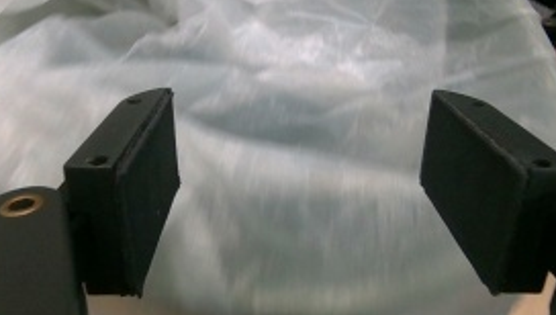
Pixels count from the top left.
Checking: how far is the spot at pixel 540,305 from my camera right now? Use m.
It's 0.32 m away.
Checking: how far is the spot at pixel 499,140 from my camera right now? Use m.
It's 0.08 m away.
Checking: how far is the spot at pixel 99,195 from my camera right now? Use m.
It's 0.08 m away.
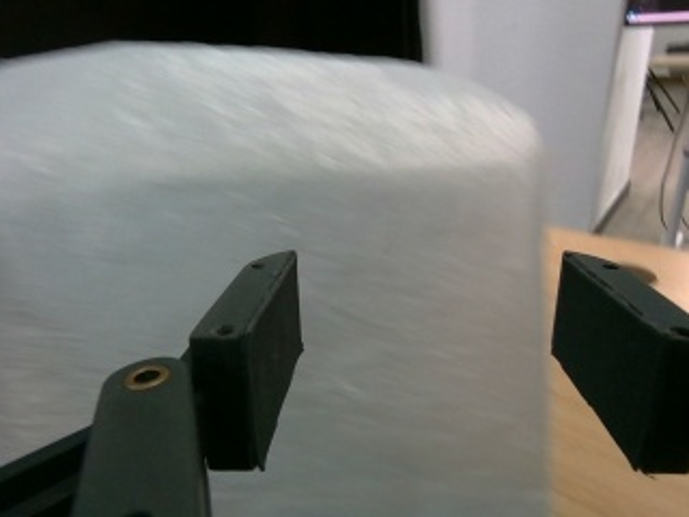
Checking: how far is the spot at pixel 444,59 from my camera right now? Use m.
It's 1.83 m away.
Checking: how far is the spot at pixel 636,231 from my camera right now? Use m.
It's 1.90 m away.
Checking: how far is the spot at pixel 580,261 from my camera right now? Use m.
It's 0.09 m away.
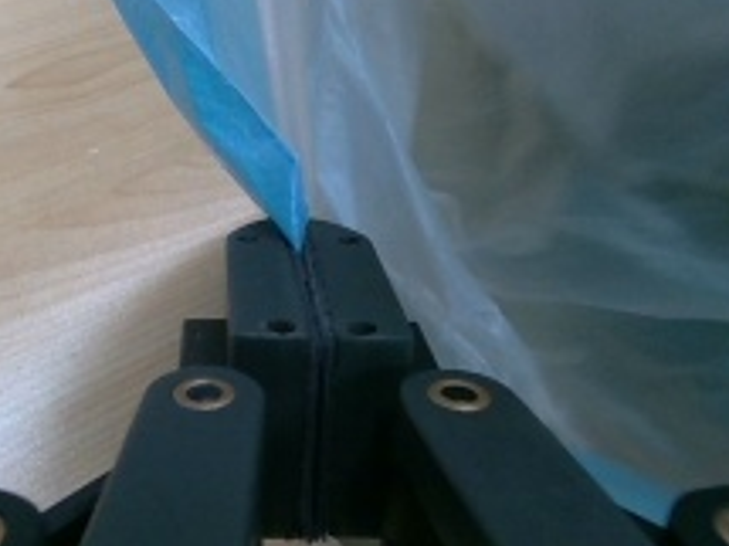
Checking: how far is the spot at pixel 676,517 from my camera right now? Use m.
It's 0.07 m away.
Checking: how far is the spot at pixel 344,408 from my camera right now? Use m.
It's 0.09 m away.
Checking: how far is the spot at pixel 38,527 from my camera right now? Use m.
It's 0.06 m away.
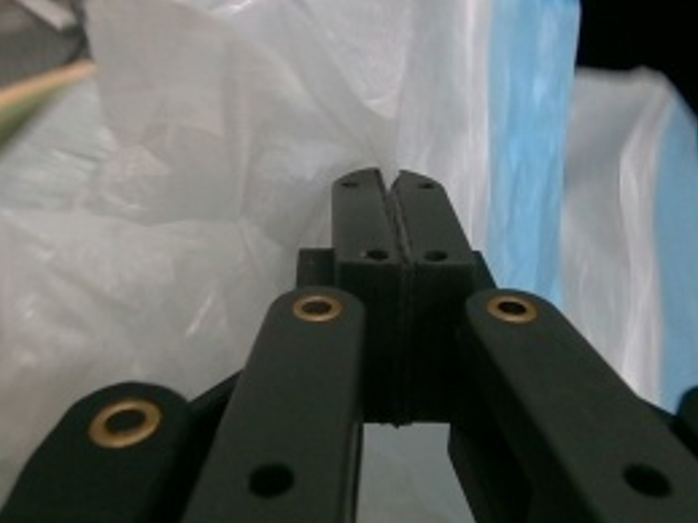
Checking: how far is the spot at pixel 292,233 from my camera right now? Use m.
It's 0.14 m away.
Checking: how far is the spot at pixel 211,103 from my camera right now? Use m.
It's 0.15 m away.
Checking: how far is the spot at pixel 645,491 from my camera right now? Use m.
It's 0.05 m away.
